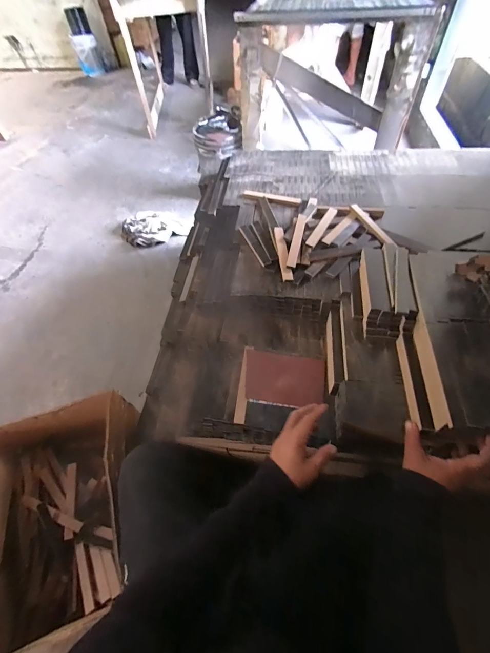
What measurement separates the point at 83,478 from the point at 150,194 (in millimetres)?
1812

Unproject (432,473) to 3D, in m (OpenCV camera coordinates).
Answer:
(0.261, 0.204, 0.409)

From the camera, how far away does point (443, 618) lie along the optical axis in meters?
0.352

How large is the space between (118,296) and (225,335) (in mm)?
969

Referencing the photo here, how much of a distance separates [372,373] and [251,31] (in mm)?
1571

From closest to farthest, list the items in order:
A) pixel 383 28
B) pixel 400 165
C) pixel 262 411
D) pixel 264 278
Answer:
pixel 262 411, pixel 264 278, pixel 400 165, pixel 383 28

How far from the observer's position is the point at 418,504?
1.416 feet

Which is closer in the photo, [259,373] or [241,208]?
[259,373]

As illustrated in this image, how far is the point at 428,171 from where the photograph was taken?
3.026 feet

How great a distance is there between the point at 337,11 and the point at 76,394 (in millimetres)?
1888

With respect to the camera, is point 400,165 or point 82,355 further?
point 82,355

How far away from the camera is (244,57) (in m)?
1.333

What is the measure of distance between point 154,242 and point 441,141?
1890mm

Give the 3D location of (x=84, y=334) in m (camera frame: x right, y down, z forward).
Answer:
(-0.733, 0.036, 1.342)

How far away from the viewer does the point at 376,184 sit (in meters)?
0.894

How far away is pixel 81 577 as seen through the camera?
69.2 centimetres

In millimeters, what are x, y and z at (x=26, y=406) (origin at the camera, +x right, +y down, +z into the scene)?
(-871, 320, 1173)

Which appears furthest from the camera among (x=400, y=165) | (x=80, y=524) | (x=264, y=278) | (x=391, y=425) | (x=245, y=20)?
(x=245, y=20)

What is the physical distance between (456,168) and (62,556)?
1.541 metres

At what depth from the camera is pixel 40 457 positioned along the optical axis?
0.812 m

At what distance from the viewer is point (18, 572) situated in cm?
70.0

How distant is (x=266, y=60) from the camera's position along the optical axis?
1.348 metres
